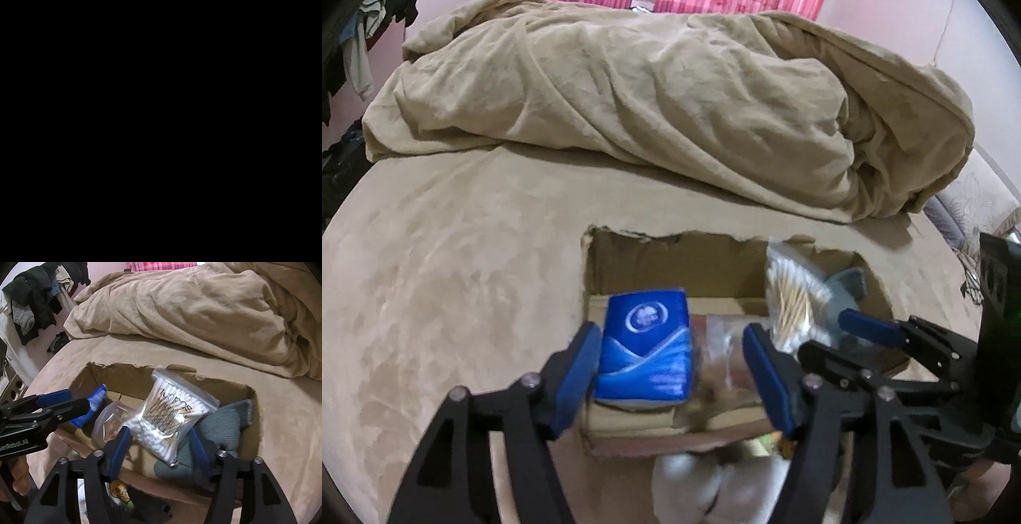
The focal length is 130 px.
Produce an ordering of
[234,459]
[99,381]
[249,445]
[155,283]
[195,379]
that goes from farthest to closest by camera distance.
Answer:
[155,283] → [99,381] → [195,379] → [249,445] → [234,459]

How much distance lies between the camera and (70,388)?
0.542 ft

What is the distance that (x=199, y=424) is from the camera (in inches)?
5.38

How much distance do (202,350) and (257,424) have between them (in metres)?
0.206

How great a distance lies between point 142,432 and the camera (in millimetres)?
129

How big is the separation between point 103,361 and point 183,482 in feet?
1.030

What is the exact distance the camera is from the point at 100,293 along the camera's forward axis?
0.327 m

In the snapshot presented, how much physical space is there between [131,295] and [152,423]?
34.4cm

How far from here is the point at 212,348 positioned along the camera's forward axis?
0.250 meters

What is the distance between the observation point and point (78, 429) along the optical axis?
0.186 m

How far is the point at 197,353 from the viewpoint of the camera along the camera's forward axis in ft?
0.905

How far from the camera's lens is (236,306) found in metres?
0.165

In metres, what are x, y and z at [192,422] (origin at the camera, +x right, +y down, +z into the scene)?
(0.033, 0.030, 0.129)

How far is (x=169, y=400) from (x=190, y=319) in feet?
0.641

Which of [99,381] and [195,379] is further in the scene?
[99,381]

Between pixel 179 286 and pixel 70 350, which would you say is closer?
pixel 179 286

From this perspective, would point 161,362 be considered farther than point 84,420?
Yes

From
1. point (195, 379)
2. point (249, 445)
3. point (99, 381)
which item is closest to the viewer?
point (249, 445)

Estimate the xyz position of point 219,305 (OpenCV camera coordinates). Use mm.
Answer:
(112, -167, 185)

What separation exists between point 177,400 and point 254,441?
9.2 centimetres

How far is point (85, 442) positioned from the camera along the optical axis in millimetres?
170

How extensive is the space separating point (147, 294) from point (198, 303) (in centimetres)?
13.5

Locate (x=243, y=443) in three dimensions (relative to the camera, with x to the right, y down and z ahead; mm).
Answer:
(91, 56, 114)
